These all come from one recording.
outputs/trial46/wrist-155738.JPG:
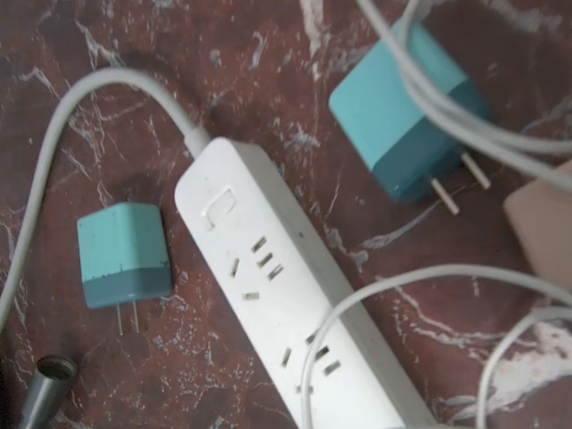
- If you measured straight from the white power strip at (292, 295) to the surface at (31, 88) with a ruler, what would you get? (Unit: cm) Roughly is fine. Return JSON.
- {"result_cm": 25}
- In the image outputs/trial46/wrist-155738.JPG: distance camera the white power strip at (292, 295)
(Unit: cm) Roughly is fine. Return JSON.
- {"result_cm": 16}
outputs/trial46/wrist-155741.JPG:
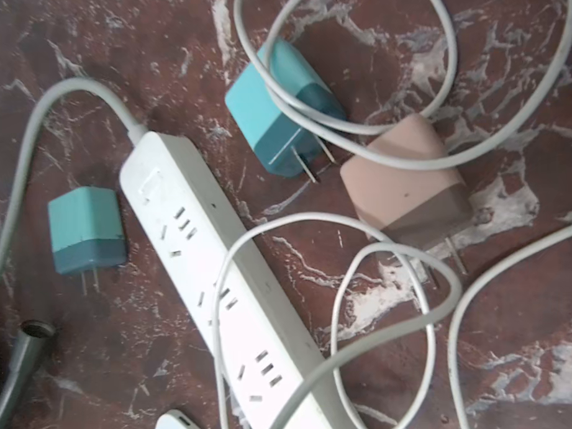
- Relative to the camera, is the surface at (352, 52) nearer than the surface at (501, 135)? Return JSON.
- {"result": false}
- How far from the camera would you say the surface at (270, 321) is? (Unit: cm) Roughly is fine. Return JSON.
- {"result_cm": 20}
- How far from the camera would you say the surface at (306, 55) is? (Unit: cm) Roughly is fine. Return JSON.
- {"result_cm": 22}
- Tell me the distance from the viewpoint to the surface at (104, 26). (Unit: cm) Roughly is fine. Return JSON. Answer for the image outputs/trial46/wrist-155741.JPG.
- {"result_cm": 30}
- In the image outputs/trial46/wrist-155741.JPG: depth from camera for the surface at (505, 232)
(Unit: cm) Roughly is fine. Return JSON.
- {"result_cm": 16}
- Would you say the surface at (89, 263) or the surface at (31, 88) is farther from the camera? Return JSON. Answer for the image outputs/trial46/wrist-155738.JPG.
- {"result": "surface at (31, 88)"}
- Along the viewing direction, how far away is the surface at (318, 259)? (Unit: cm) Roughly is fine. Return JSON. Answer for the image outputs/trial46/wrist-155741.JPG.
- {"result_cm": 21}
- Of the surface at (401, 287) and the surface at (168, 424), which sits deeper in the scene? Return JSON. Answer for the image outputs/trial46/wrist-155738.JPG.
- {"result": "surface at (168, 424)"}
